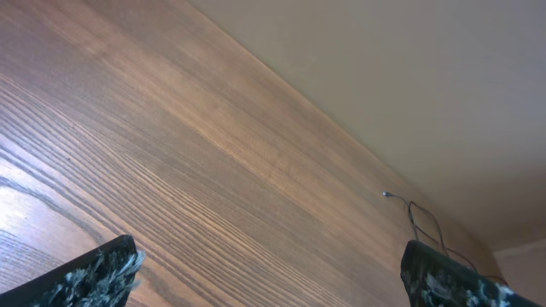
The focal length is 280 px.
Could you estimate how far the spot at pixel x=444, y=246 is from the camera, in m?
Estimated at 0.818 meters.
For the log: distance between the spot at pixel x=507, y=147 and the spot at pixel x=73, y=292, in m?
Just about 1.004 meters.
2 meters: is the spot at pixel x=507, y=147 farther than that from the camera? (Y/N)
N.
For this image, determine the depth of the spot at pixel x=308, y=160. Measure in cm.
The depth is 65.5 centimeters.
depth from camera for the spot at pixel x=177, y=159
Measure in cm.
Maybe 44.6 centimeters.
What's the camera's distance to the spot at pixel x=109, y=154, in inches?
I'd say 15.1 inches.
